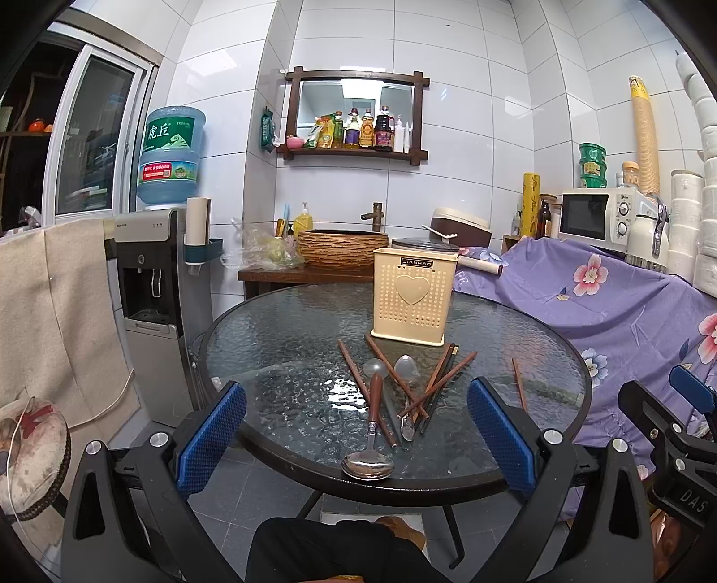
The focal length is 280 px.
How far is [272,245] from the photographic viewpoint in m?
1.058

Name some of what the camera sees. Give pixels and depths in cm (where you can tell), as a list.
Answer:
- water dispenser (150, 305)
- cream perforated utensil holder (413, 298): 46.1 cm
- dark-clothed knee (323, 547)
- wicker basin (341, 247): 100.8 cm
- wooden-handled metal spoon (371, 449): 24.3 cm
- round glass table (287, 359)

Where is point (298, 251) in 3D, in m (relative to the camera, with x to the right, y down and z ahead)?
(-0.247, -0.207, 1.106)

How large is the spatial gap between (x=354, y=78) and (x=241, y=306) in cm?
135.1

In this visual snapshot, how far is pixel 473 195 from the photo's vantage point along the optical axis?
1.343 metres

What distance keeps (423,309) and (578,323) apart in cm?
59.8

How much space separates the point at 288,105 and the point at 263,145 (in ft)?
1.370

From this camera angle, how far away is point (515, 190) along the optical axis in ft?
4.328

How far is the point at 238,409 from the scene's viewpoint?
102 millimetres

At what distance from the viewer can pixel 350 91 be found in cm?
118.5

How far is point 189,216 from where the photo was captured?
0.783m

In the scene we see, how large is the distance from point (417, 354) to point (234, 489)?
0.873 m

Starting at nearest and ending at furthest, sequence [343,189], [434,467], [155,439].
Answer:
[155,439] < [434,467] < [343,189]

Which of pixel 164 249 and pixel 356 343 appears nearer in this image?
pixel 356 343

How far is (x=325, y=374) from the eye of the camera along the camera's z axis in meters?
0.377

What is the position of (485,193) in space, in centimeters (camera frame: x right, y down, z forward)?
(71.0, -60.5, 133.6)

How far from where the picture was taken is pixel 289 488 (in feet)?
2.670

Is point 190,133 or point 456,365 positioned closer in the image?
point 456,365
